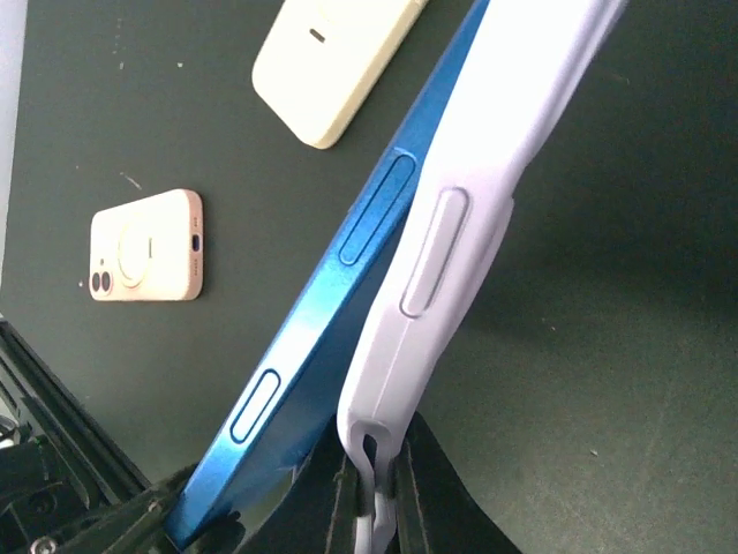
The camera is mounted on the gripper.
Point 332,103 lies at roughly 0.22 m from the camera.
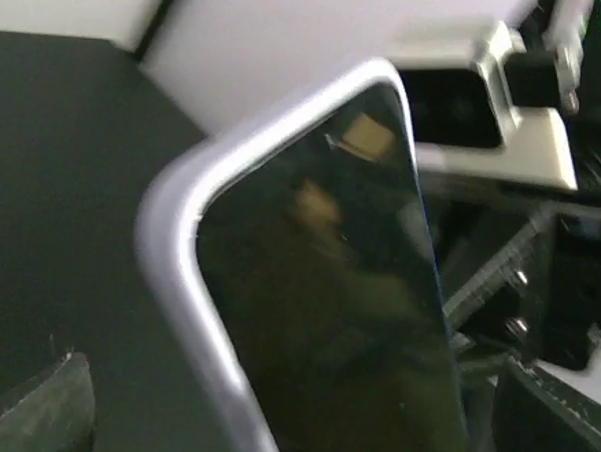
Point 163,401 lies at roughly 0.43 m from the camera.
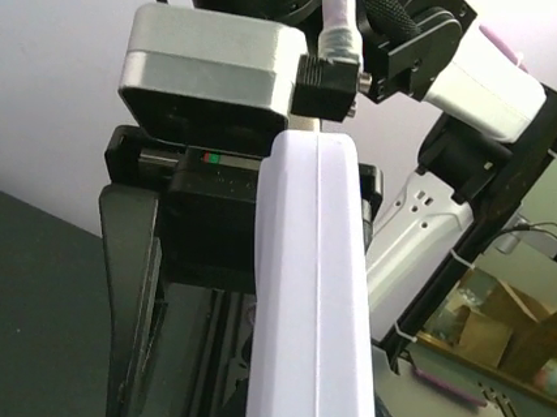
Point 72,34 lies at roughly 0.70 m from the camera.
